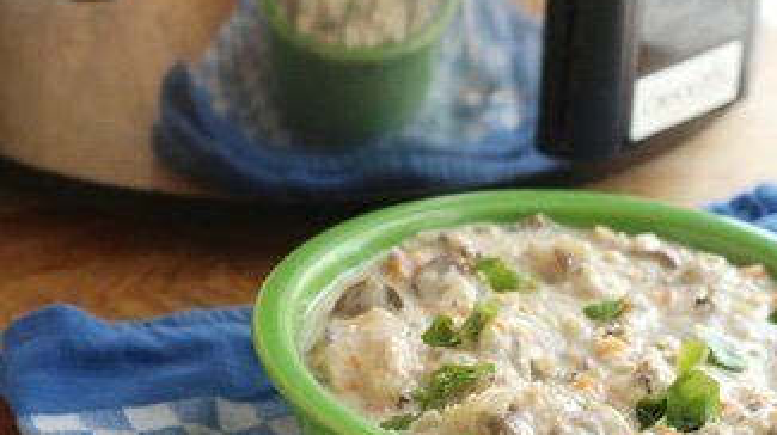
At full length, the chopped parsley garnish at x=684, y=395 measures close to 0.03m.
The creamy soup at x=584, y=350 lies at roughly 0.69m from the camera.
The chopped parsley garnish at x=684, y=395 has a depth from the camera of 0.66m.
In real life, the green herb flake at x=450, y=383 is about 0.02m long.
